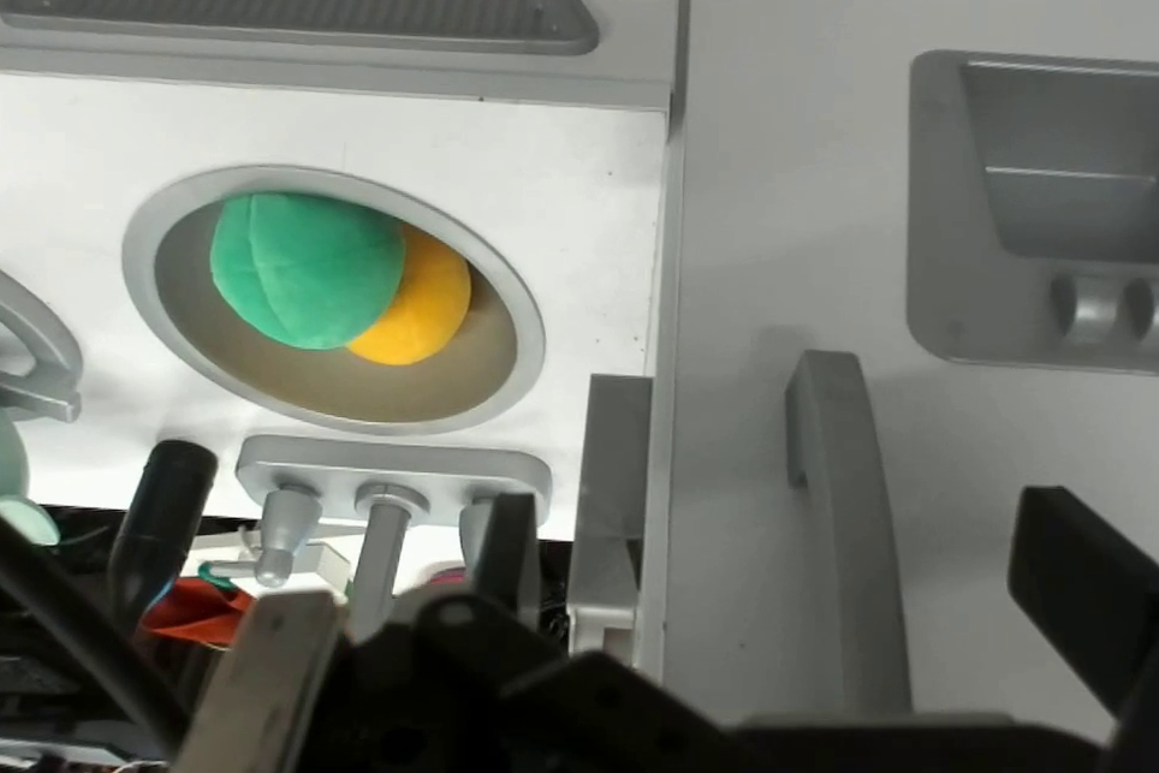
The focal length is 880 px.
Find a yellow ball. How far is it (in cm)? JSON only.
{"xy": [416, 326], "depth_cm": 36.2}
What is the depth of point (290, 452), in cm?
43.0
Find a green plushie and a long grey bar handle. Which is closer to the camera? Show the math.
Green plushie: pixel (304, 248), depth ≈ 29.8 cm
Long grey bar handle: pixel (833, 440), depth ≈ 17.8 cm
Comparison: 17.8 < 29.8
Answer: long grey bar handle
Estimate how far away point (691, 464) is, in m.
0.198
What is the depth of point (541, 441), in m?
0.425
